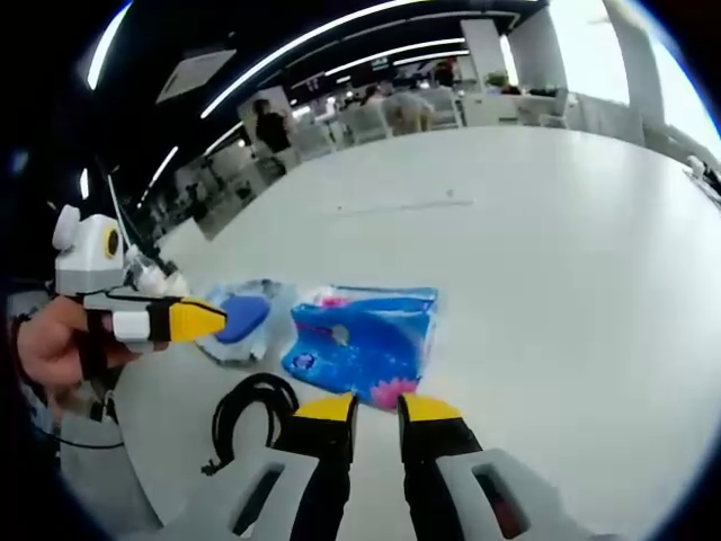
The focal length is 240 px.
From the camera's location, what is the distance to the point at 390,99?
194.6cm

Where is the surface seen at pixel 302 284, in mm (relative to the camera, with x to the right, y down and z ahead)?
(-87, 5, 295)

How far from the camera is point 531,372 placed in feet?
0.438

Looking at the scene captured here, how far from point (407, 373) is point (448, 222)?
0.205 metres

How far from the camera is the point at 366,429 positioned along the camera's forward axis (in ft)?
0.481

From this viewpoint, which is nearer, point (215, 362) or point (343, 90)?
point (215, 362)

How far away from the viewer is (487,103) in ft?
6.500

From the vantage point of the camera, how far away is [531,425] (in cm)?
10.8

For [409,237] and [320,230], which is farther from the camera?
[320,230]

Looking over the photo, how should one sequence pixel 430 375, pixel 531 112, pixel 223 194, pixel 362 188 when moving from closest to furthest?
1. pixel 430 375
2. pixel 362 188
3. pixel 531 112
4. pixel 223 194

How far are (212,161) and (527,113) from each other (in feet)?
16.691

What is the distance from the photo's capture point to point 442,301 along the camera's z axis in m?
0.207

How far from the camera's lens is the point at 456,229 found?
10.80 inches

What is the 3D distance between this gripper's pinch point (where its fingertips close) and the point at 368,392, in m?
0.045

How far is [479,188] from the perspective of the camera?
1.085ft

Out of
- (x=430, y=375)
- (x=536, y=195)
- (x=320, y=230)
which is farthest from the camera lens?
(x=320, y=230)

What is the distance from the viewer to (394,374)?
16.4cm

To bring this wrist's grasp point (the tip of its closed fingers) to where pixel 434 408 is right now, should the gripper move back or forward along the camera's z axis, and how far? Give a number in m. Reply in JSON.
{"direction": "back", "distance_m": 0.042}

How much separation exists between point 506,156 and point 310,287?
0.475m

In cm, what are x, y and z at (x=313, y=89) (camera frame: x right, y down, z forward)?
(-79.3, -264.3, 244.2)

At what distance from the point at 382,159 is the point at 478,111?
254.2 cm

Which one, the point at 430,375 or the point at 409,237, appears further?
the point at 409,237

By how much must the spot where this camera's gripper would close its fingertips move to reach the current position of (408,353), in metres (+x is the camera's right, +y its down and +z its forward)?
(0.016, -0.002, 0.040)

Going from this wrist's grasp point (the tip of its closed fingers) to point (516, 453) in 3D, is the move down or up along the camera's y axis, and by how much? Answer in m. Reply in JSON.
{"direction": "down", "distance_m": 0.053}

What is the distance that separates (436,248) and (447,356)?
0.436ft

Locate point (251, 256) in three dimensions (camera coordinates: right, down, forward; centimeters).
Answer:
(-23.0, -4.7, 41.8)

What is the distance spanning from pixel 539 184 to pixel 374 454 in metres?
0.419
